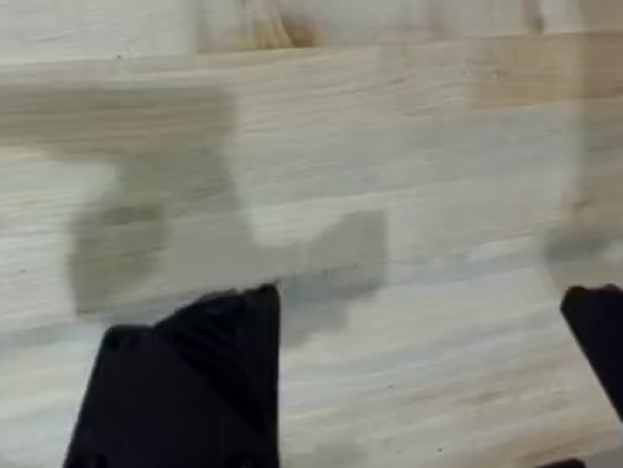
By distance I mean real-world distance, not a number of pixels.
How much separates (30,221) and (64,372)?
0.089 m

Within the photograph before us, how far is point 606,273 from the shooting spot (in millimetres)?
483

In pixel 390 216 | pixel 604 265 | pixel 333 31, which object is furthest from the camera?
pixel 604 265

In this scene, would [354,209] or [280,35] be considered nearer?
[280,35]

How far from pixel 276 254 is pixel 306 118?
0.282ft

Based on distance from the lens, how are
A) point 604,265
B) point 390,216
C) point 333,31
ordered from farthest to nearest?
point 604,265, point 390,216, point 333,31

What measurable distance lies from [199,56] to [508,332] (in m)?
0.286

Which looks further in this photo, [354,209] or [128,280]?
[354,209]

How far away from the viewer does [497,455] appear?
18.49 inches

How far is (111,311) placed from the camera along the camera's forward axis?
362 mm

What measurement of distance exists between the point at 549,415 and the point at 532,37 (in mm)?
275

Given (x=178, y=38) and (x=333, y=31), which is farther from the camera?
(x=333, y=31)

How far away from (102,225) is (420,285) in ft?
0.693

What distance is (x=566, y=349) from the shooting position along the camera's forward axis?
479mm

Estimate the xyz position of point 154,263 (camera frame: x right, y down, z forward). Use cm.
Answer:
(-9.3, 1.7, 36.7)

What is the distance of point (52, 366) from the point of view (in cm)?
35.4

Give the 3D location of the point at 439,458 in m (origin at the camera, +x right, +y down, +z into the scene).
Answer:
(0.092, 0.162, 0.453)

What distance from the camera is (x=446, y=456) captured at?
0.454m

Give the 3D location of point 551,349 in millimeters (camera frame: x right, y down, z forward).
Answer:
(178, 86, 474)

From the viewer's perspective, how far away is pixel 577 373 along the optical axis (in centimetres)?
48.5

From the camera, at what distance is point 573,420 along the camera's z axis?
490 millimetres

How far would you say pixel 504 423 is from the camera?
468 mm

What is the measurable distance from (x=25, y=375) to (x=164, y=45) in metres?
0.204
